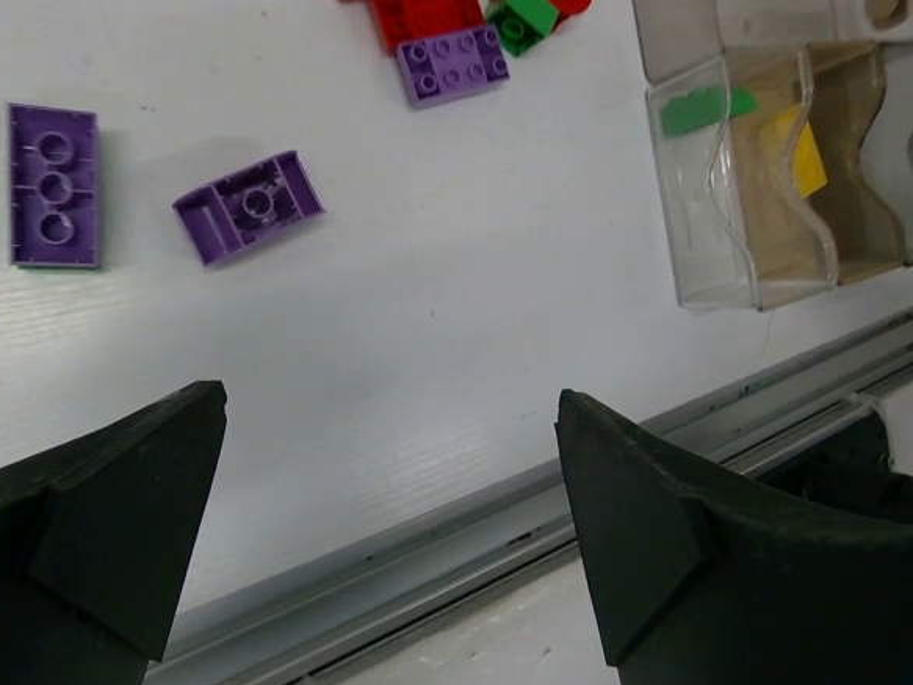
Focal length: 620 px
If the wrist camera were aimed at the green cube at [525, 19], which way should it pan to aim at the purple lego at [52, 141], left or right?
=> left
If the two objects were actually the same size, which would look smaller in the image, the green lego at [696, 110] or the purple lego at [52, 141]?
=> the green lego
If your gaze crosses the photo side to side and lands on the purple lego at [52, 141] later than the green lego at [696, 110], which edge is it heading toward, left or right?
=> left
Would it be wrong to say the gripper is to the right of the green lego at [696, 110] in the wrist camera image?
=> yes
